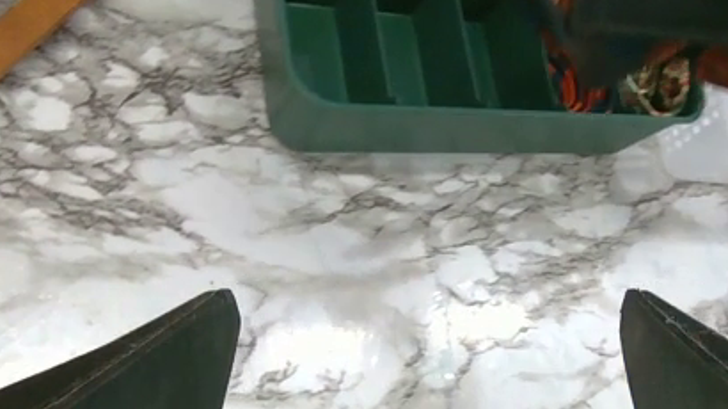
What's the straight-line gap from fingertip to the green plastic divided tray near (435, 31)? Answer in a sentence. Answer: The distance from the fingertips to the green plastic divided tray is 36.3 cm.
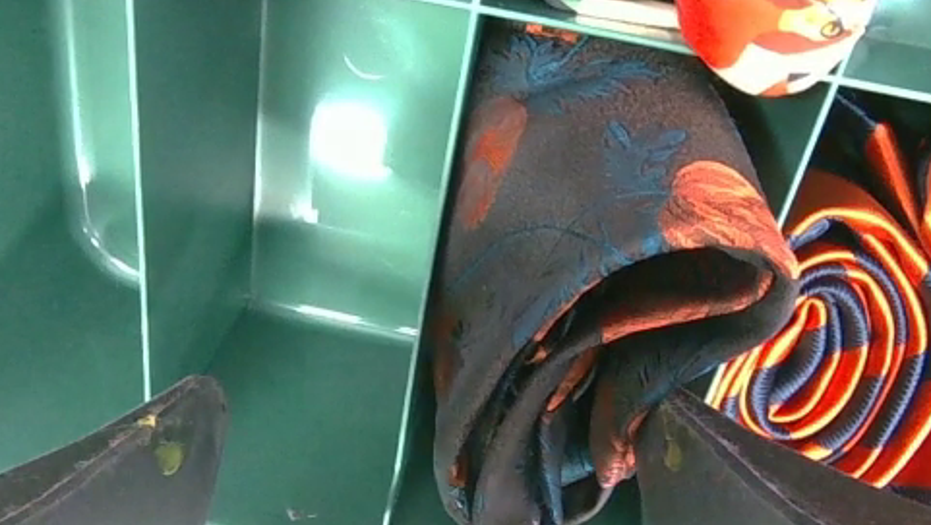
What's the straight-line gap from fingertip to the green plastic divided tray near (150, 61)? Answer in a sentence. Answer: The distance from the fingertips to the green plastic divided tray is 8.3 cm.
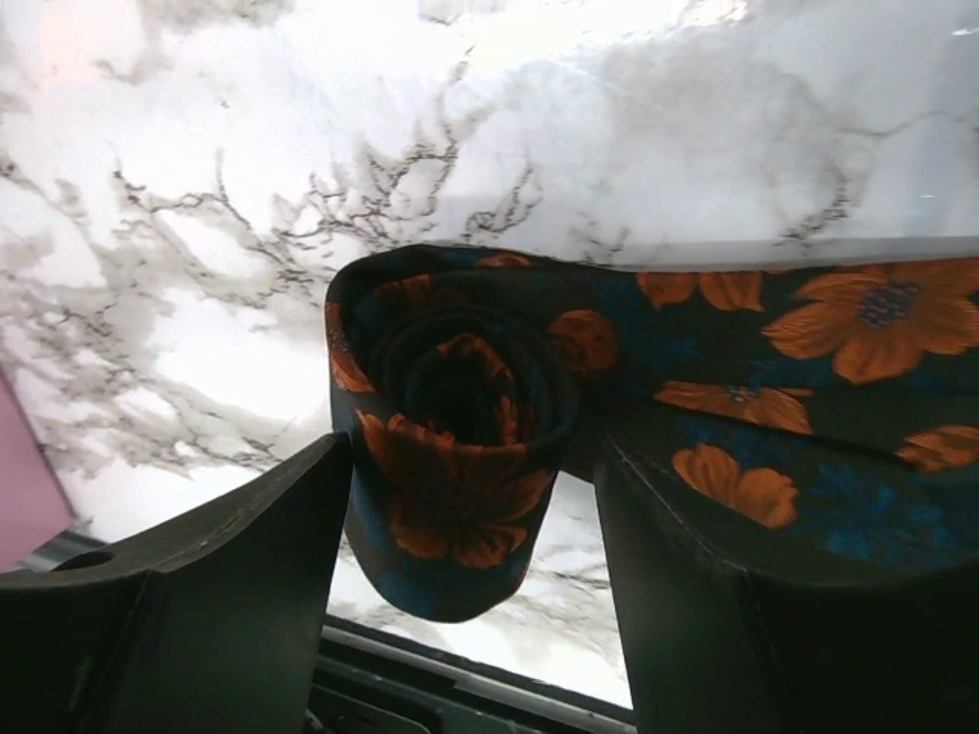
What's the straight-line gap from fingertip to the necktie? Answer in a sentence. Answer: The distance from the fingertips to the necktie is 9.1 cm.
